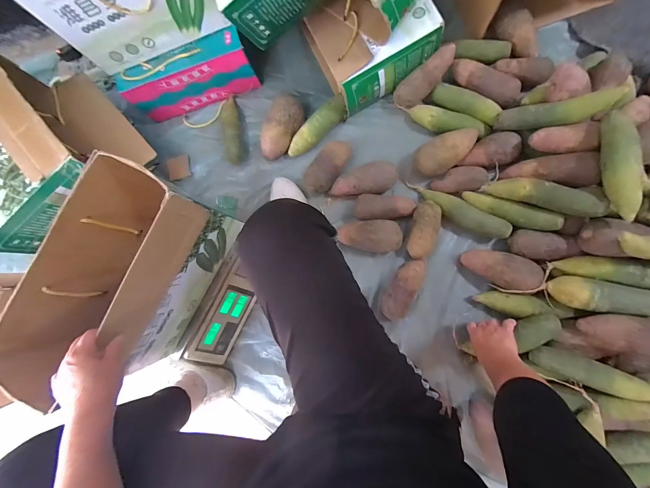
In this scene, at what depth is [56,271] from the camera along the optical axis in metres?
0.442

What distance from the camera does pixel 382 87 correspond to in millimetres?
698

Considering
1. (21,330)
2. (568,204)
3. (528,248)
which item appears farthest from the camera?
(528,248)

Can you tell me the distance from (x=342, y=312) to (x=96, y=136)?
2.600 feet

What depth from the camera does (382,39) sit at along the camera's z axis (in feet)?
2.081

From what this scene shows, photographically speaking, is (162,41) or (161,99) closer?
(162,41)

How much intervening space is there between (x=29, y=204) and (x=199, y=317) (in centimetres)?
40.5

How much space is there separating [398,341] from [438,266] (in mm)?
210

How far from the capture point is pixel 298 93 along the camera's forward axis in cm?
81.8

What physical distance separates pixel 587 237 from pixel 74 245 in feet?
3.164

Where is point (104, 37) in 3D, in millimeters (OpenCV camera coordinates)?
(-501, -467, 629)

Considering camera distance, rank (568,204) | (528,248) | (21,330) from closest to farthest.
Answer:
(21,330), (568,204), (528,248)

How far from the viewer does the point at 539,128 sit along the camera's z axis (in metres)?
0.615

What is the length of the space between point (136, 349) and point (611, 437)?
36.94 inches

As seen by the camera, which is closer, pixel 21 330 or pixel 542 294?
pixel 21 330

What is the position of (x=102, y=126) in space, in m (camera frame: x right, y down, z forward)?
(-0.576, -0.305, 0.721)

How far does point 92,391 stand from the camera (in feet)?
1.109

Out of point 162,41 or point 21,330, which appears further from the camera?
point 162,41

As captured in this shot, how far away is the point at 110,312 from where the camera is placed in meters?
0.392

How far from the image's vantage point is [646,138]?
1.743 ft

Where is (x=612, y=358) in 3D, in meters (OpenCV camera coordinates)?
(0.614, 0.244, 0.594)

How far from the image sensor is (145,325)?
1.491 feet

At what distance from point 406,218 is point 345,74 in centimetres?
37.5
